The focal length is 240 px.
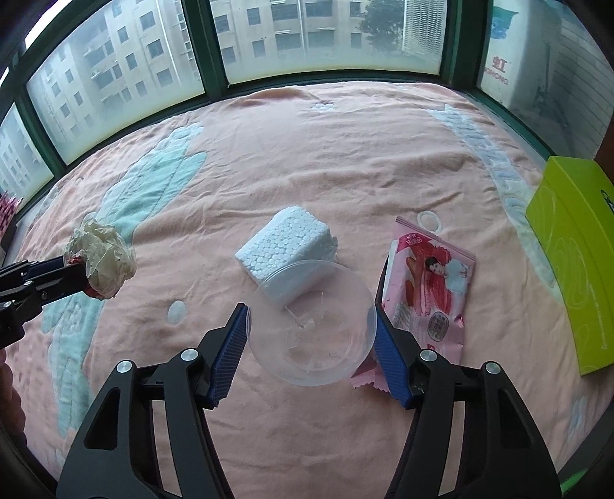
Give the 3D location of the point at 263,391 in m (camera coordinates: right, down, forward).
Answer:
(-0.030, 0.092, 0.130)

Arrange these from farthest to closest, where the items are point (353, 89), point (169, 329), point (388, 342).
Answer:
point (353, 89) → point (169, 329) → point (388, 342)

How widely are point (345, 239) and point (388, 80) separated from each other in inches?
19.06

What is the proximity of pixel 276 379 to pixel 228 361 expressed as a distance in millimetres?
66

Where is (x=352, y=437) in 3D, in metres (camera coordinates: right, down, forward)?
(0.027, 0.115, 0.108)

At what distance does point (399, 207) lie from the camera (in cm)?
20.5

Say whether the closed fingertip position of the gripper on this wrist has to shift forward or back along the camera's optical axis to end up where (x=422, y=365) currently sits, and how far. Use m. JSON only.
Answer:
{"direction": "back", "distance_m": 0.061}

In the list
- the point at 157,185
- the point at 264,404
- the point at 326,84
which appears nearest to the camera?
the point at 264,404

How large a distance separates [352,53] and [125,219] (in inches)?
22.43

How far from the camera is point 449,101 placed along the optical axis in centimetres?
36.5

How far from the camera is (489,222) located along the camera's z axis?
188 millimetres

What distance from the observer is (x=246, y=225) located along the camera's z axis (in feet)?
0.689

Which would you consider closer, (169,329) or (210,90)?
(169,329)

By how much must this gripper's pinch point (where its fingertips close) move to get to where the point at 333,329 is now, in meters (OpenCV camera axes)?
(0.015, 0.019, 0.023)

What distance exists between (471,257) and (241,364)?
19.9 cm

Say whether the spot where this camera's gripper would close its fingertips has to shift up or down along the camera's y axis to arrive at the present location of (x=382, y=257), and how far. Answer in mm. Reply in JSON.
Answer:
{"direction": "up", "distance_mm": 29}

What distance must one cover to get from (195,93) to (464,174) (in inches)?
22.39

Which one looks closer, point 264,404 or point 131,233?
point 264,404

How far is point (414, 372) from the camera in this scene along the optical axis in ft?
0.223

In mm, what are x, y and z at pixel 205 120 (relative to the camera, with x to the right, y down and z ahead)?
(-194, -239, 365)

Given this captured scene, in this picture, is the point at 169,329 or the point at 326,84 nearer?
the point at 169,329

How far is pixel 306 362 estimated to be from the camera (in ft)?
0.465

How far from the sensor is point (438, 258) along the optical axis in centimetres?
15.9

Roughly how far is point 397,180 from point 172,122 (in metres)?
0.460

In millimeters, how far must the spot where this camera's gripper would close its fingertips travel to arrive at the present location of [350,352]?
42

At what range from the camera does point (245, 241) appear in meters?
0.199

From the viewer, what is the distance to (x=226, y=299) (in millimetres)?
170
